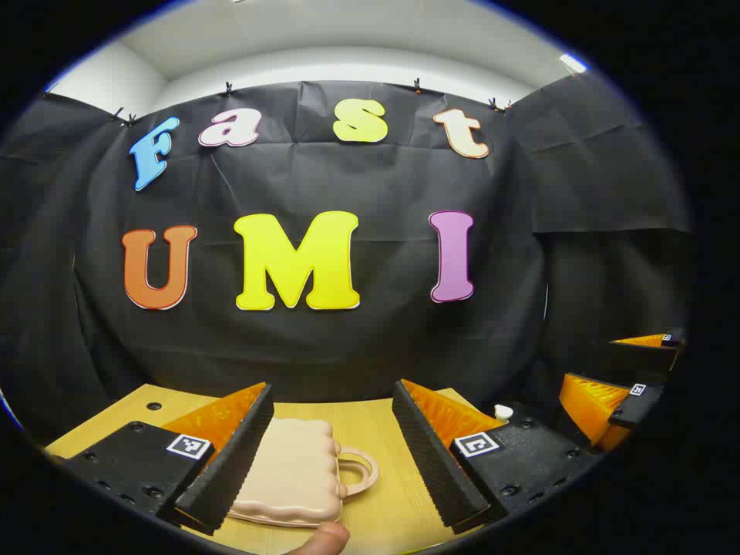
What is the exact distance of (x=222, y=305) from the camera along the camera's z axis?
0.55 metres

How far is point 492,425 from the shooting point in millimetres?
81

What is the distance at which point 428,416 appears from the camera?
0.10m

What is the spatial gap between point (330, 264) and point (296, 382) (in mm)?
379

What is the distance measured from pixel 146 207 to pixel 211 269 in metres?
0.37

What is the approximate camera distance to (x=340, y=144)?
61.5 centimetres

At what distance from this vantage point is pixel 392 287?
2.080ft

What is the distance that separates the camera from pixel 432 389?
2.240 ft

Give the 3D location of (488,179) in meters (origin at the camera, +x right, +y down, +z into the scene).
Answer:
(0.414, -0.374, 0.701)

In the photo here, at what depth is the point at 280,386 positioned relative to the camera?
22.89 inches

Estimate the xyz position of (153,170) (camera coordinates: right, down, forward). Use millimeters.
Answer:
(-706, -422, 495)

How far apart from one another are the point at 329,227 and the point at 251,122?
0.50 m

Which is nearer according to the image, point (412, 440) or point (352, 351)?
point (412, 440)

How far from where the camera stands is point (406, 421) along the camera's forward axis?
0.359 feet

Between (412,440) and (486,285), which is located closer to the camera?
(412,440)

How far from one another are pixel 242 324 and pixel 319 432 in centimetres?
38.3

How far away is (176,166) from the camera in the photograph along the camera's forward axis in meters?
0.52

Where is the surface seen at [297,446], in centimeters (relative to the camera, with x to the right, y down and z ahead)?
(-9.7, 28.8, 26.9)

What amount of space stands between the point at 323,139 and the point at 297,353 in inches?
27.42

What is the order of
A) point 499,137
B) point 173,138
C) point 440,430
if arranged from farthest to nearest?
point 499,137, point 173,138, point 440,430

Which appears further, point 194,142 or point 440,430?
point 194,142

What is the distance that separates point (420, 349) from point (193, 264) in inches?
27.37

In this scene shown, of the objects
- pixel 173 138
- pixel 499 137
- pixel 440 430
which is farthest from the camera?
pixel 499 137
